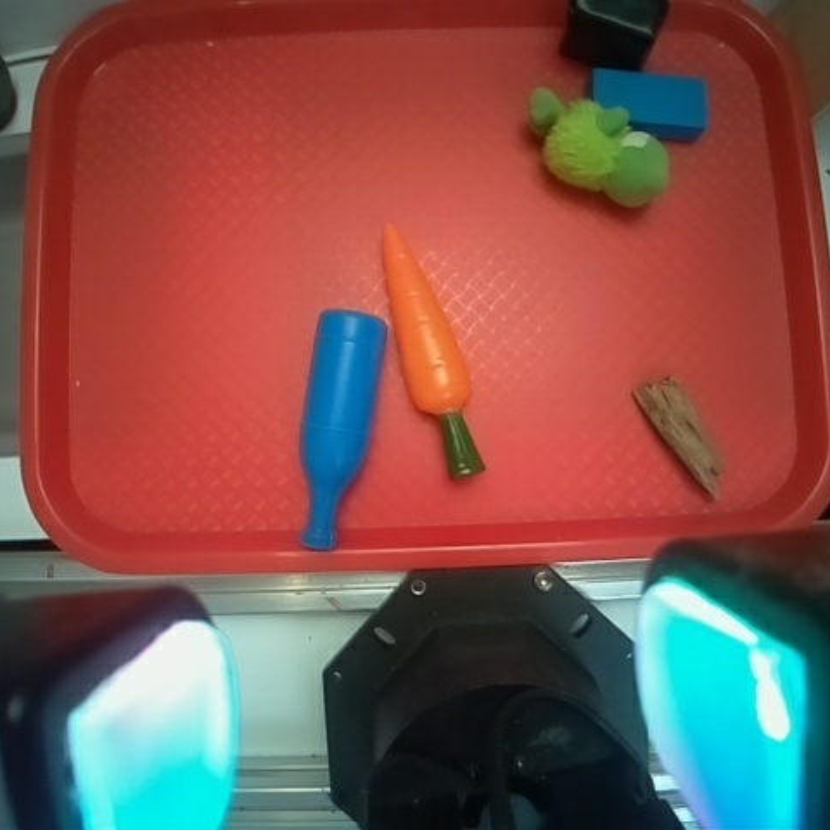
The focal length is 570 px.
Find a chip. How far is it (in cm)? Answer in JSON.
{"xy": [680, 431], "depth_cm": 28.9}
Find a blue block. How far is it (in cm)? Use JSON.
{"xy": [649, 104], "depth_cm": 29.3}
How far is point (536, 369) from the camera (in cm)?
29.9
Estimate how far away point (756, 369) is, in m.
0.302
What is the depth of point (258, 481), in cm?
29.2
